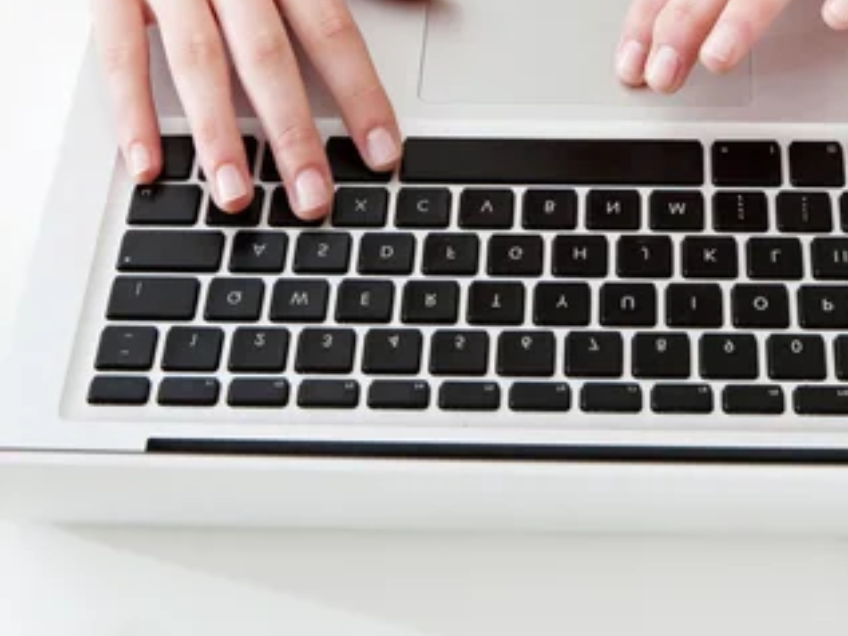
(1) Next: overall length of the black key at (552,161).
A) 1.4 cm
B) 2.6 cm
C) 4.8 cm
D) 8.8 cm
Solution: D
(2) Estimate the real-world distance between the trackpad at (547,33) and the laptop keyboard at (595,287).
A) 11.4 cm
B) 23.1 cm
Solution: A
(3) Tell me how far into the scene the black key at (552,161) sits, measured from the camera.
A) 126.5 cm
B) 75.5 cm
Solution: B
